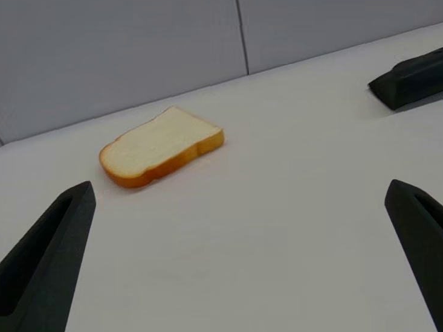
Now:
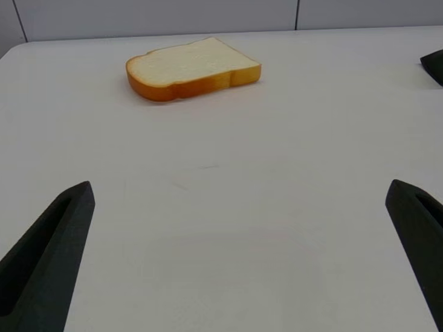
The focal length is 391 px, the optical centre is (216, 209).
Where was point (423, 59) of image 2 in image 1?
[370, 84]
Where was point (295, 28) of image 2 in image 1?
[248, 72]
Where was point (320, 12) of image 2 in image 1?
[267, 54]
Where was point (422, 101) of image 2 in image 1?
[377, 131]
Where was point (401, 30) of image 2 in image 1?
[346, 53]
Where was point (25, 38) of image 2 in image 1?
[0, 142]
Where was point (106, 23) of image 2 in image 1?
[72, 111]
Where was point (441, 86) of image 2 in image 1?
[392, 110]
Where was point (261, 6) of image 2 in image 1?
[212, 62]
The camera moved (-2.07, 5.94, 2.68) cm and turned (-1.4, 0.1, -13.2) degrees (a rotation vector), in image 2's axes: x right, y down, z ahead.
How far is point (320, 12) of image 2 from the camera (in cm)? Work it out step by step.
Same point in image 1: (267, 54)
Lens distortion: small
With the camera's turn undone = (267, 54) rotated by (1.4, -0.1, 13.2) degrees = (302, 59)
Disparity in y = 59 − 12 = 47 px
Pixels from centre = 59 − 209 = -150 px
Depth = (focal length × move down − pixels from centre × move ahead) / disparity = (391 × 5.94 − (-150) × 2.68) / 47 = (2322.54 − (-402)) / 47 = 2724.54 / 47 = 58.0 cm
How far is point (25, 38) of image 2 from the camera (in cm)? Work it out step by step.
Same point in image 1: (0, 142)
Lens distortion: small
With the camera's turn undone = (0, 142) rotated by (1.4, -0.1, 13.2) degrees = (20, 84)
Disparity in y = 84 − 38 = 46 px
Pixels from centre = 84 − 209 = -125 px
Depth = (focal length × move down − pixels from centre × move ahead) / disparity = (391 × 5.94 − (-125) × 2.68) / 46 = (2322.54 − (-335)) / 46 = 2657.54 / 46 = 57.8 cm
